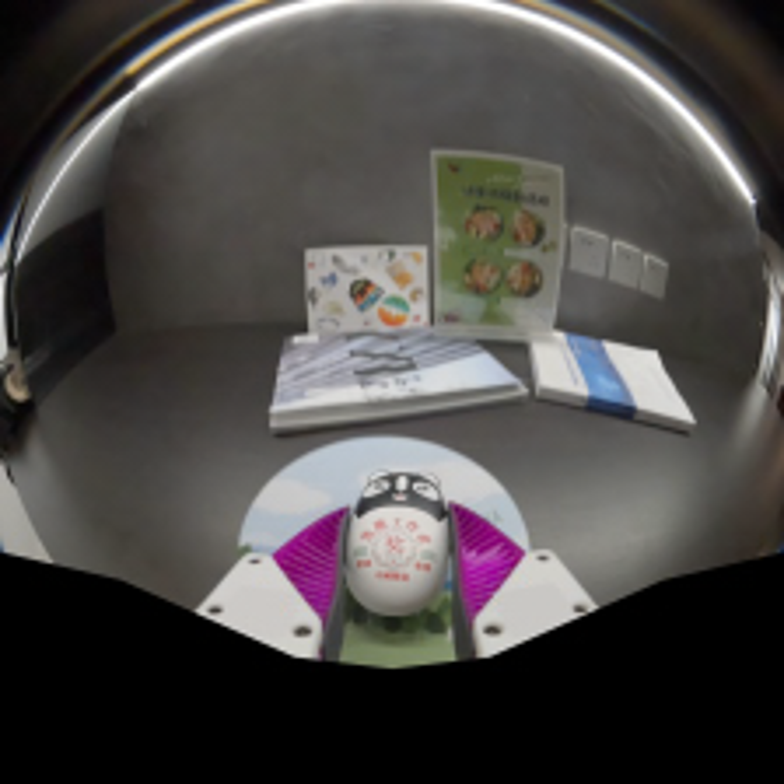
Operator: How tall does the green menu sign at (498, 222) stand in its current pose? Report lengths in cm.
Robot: 31.1 centimeters.
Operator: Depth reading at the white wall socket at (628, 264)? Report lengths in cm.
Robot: 44.8 centimeters.
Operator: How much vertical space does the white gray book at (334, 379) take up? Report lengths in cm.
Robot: 2.3 centimeters.
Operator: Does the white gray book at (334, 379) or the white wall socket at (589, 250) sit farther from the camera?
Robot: The white wall socket.
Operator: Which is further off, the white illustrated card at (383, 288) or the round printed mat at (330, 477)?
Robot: The white illustrated card.
